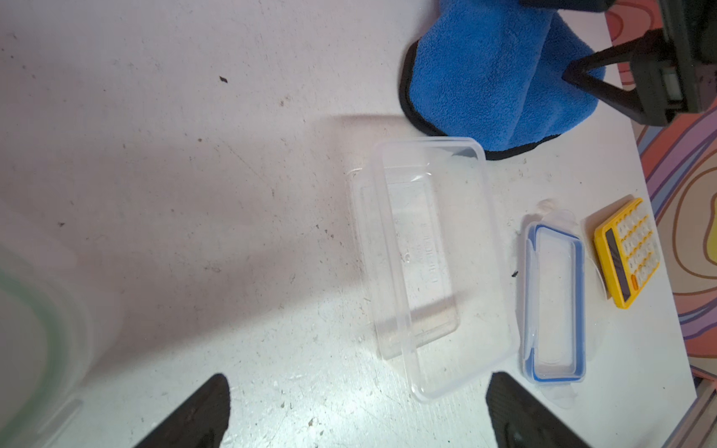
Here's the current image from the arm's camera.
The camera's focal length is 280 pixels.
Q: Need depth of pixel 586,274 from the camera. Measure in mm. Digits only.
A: 301
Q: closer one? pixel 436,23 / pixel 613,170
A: pixel 436,23
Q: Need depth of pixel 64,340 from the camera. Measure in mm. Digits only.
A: 69
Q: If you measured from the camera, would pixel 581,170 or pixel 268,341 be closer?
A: pixel 268,341
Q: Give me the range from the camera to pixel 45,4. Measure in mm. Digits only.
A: 136
